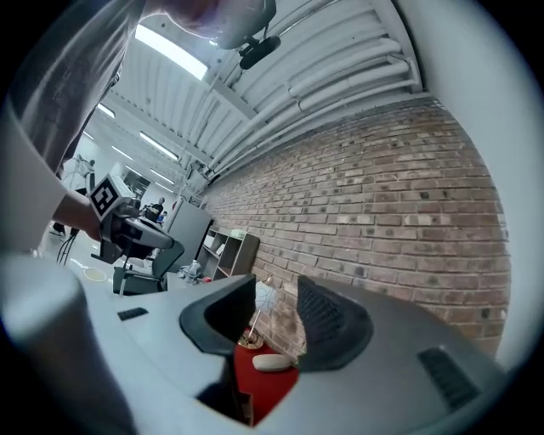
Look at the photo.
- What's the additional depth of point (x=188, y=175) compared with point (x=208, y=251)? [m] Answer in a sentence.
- The depth of point (x=188, y=175) minus the depth of point (x=208, y=251) comes out to 2.09 meters.
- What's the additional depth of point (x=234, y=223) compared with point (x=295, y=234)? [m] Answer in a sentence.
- The depth of point (x=234, y=223) minus the depth of point (x=295, y=234) comes out to 0.63 meters.
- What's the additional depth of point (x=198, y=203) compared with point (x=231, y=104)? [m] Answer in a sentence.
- The depth of point (x=198, y=203) minus the depth of point (x=231, y=104) comes out to 1.79 meters.
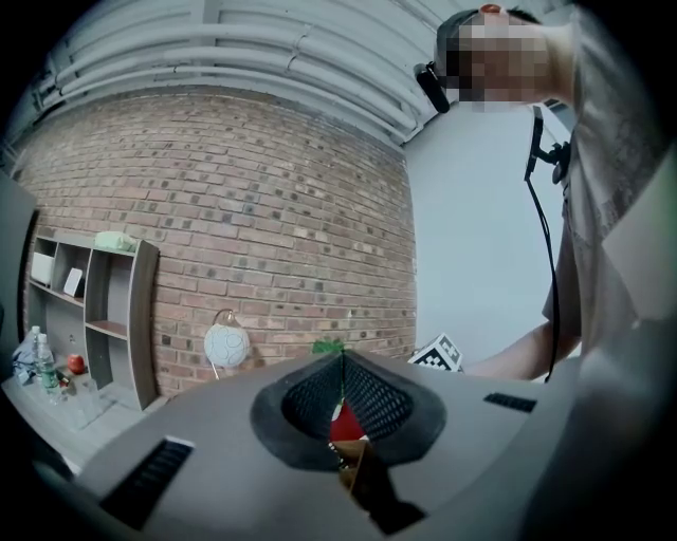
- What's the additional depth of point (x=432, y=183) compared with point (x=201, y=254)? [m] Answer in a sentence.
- The depth of point (x=432, y=183) minus the depth of point (x=201, y=254) comes out to 0.50 meters.
